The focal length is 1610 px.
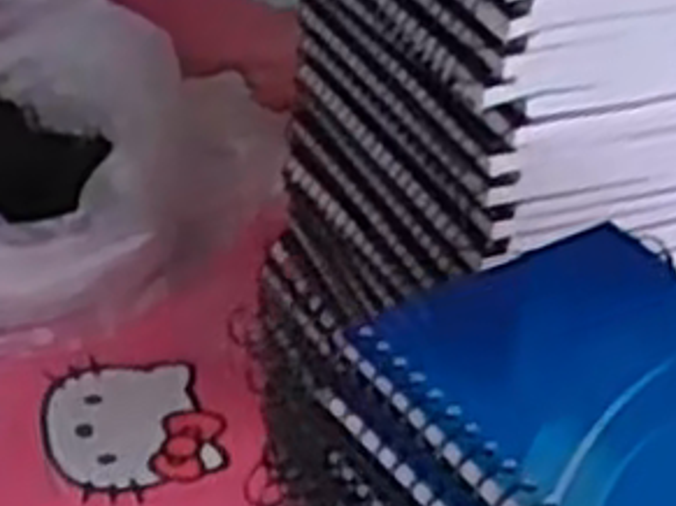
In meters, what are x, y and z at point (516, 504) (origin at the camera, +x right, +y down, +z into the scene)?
(0.035, 0.050, 0.316)

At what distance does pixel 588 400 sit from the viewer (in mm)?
339

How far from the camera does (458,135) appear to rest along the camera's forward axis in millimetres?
470

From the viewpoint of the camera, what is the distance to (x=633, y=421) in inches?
13.15

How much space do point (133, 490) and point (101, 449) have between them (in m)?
0.03

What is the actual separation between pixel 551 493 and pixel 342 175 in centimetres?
24.2

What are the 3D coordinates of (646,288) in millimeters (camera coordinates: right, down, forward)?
(73, 9, 380)

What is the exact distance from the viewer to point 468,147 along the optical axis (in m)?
0.47

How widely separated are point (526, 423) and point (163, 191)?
0.46 meters

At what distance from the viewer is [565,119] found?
459mm

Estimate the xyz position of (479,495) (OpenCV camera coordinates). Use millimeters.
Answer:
(28, 49, 323)

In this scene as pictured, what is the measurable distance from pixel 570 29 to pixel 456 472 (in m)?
0.16

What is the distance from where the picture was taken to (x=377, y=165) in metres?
0.53

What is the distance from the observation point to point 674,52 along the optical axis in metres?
0.47

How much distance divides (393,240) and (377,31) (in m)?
0.07

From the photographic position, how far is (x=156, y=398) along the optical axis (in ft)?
2.29

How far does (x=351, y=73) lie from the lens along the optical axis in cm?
52.8
